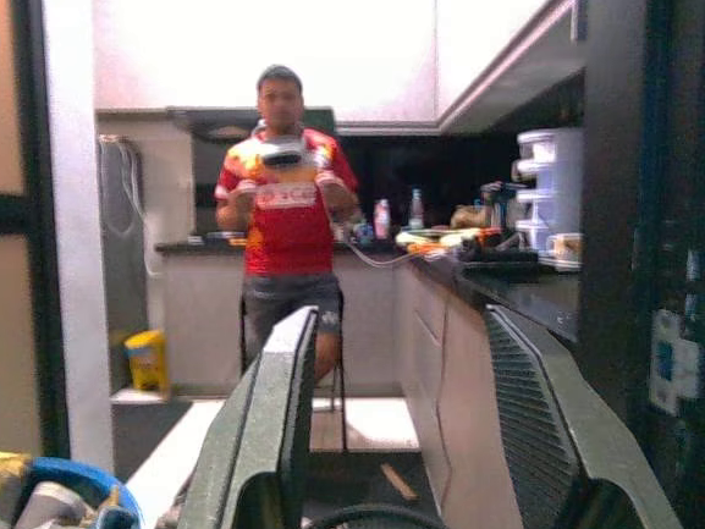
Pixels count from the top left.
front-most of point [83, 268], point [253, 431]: point [253, 431]
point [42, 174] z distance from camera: 102.6 cm
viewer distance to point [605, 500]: 6.9 cm
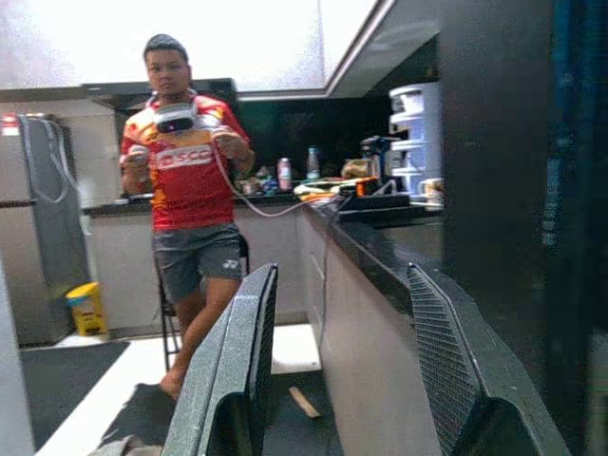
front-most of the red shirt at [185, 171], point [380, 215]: point [380, 215]
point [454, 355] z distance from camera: 7.8 cm
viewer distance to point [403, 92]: 116.3 cm
